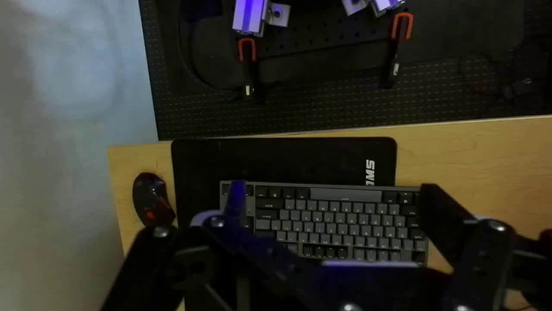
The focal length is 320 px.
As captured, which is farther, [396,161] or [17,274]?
[17,274]

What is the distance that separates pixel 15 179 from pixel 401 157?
0.751 meters

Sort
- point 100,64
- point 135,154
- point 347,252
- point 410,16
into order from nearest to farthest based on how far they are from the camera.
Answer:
1. point 410,16
2. point 347,252
3. point 135,154
4. point 100,64

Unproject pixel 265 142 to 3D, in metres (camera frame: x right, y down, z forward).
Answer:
(-0.020, -0.026, 0.570)

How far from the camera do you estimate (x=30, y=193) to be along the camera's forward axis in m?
0.676

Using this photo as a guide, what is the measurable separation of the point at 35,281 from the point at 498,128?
948 mm

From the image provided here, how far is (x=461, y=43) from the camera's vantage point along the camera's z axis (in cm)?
50.6

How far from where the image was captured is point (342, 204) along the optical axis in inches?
21.36

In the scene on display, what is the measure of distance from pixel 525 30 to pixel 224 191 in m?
0.567

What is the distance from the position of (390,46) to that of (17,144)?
2.435 ft

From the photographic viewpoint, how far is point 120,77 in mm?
943

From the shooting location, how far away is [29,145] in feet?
2.209

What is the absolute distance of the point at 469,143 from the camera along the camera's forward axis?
1.688 ft

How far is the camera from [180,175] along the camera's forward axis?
61.2 centimetres

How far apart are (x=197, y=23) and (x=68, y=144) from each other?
1.515ft

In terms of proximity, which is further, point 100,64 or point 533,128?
point 100,64

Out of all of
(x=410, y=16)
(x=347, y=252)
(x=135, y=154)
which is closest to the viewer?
(x=410, y=16)

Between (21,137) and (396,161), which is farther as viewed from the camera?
(21,137)

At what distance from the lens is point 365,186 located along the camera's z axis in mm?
540

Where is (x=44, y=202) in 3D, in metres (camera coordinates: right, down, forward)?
(-0.517, 0.101, 0.705)

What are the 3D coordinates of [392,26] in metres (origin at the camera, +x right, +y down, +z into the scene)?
(0.185, -0.208, 0.506)

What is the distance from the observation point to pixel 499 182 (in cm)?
51.6

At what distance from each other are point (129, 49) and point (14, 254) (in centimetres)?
63.2
